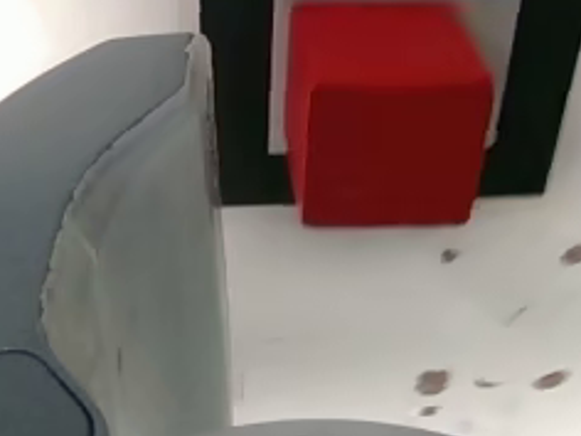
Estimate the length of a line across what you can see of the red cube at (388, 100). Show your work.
Real size ~ 5.3 cm
Endpoints: (388, 3), (388, 225)
Size in pixels = 225 - 3 = 222 px
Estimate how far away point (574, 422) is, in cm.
32.8
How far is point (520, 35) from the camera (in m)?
0.242
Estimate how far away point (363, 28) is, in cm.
22.4
